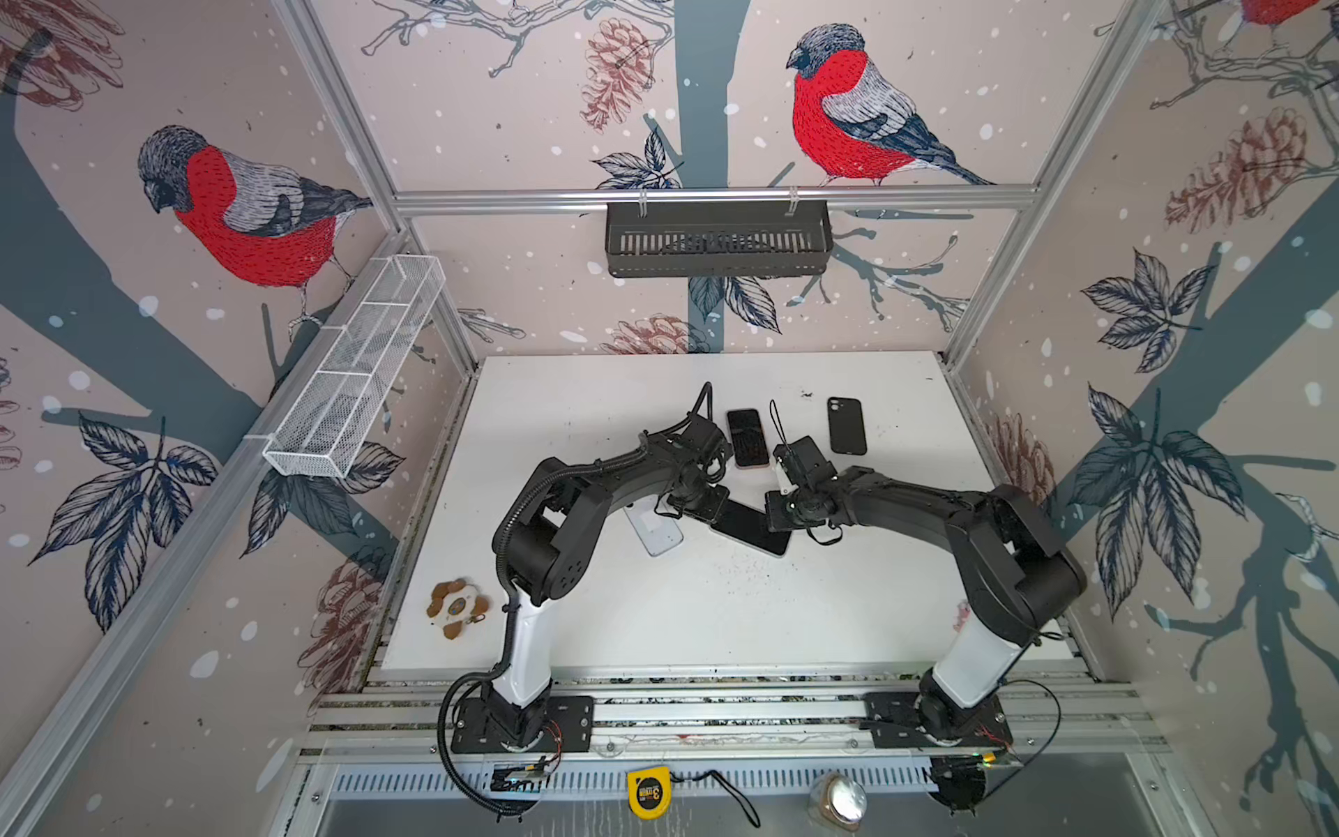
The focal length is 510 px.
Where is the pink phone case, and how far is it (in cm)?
(750, 444), 108.5 cm
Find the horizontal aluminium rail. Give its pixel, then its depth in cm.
(723, 197), 97.2 cm
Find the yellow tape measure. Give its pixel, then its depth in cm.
(644, 785), 68.2 cm
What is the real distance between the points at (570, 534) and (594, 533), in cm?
2.7
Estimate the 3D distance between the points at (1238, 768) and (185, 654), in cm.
127.9
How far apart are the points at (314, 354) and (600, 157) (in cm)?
56.8
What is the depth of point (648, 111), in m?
0.86
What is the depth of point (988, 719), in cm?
74.5
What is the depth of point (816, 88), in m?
0.83
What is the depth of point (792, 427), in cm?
110.1
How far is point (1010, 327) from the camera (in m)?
1.06
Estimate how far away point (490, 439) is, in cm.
109.3
